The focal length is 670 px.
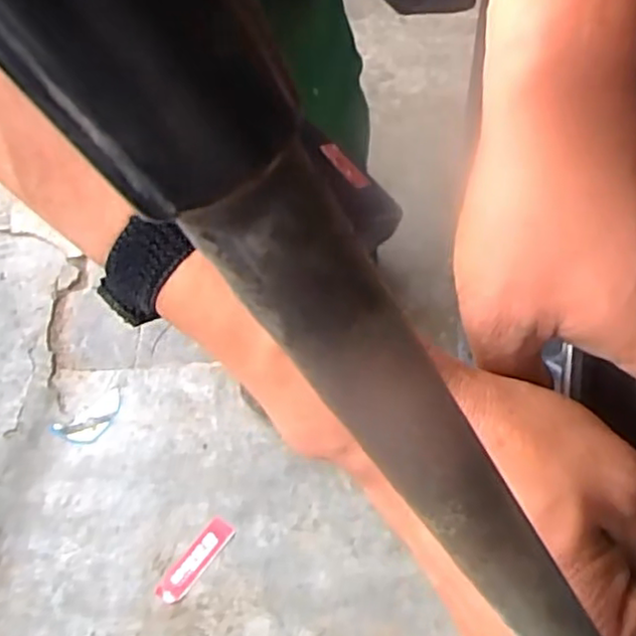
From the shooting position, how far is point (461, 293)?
0.765ft

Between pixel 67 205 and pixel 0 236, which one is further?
pixel 0 236

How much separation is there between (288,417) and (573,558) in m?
0.09

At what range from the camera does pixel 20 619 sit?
27.27 inches

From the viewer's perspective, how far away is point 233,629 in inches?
25.90

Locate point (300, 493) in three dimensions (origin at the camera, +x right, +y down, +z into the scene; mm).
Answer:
(-19, 188, 723)

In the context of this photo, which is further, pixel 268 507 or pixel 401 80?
pixel 401 80

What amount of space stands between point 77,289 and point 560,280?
811mm

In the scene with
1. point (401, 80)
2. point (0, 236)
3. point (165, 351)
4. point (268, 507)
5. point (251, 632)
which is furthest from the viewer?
point (401, 80)

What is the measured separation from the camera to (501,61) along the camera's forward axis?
0.666 ft

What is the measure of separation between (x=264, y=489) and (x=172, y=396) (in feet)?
0.55

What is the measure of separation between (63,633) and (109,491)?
0.15m

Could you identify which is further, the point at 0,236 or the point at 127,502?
the point at 0,236

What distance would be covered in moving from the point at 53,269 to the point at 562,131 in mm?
846

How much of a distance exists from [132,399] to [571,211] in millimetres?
696

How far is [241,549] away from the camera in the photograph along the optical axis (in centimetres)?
69.7

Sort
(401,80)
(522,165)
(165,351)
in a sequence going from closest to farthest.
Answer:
(522,165), (165,351), (401,80)

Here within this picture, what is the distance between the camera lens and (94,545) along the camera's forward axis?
72.3cm

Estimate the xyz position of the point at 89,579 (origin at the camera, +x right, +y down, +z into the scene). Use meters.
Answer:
(-0.240, 0.274, 0.706)

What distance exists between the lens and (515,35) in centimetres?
19.8

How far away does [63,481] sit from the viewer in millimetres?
769

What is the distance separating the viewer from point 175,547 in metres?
0.71

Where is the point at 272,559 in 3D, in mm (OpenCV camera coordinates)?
(-47, 245, 685)
